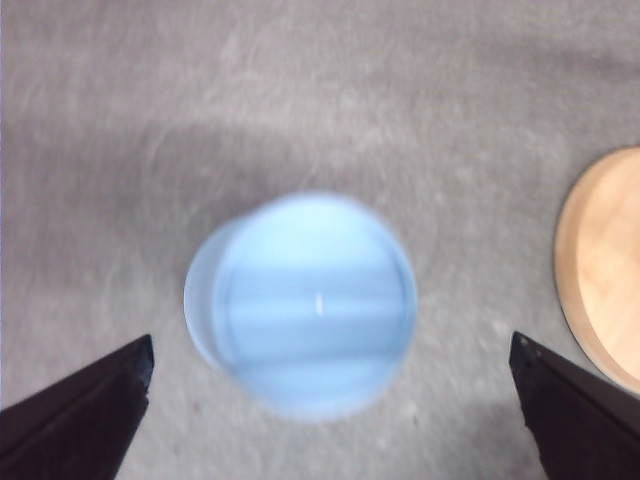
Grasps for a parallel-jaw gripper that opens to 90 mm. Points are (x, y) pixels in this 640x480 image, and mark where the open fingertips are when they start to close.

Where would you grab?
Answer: [[280, 427], [312, 187]]

